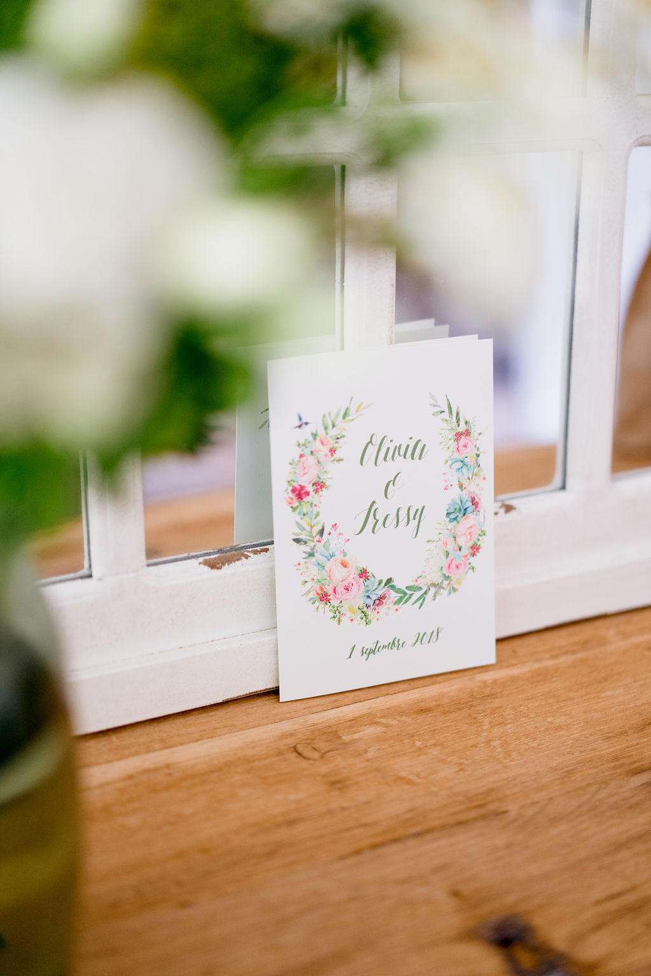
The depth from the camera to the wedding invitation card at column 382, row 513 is 33.3 inches.
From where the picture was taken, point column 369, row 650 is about 33.7 inches away.
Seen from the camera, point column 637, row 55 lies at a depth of 35.3 inches.
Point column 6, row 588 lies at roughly 22.9 inches from the camera.
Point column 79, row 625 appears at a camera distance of 32.0 inches.
